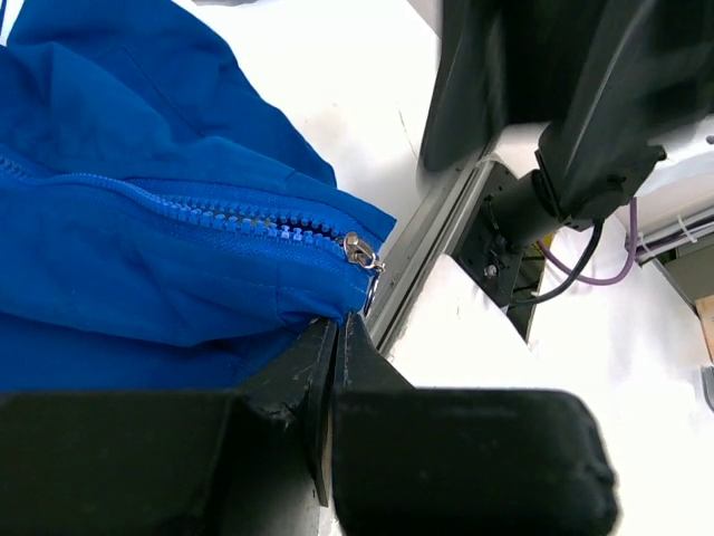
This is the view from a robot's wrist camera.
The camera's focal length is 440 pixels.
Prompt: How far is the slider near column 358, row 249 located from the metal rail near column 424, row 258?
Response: 24 cm

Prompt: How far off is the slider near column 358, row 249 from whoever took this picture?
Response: 15 cm

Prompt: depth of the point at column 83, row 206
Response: 16 cm

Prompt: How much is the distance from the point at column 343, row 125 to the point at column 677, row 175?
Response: 28 cm

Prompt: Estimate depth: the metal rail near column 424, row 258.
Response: 38 cm

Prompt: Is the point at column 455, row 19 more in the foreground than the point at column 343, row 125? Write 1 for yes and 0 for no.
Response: 1

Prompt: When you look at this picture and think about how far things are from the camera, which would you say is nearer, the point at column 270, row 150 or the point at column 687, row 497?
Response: The point at column 270, row 150

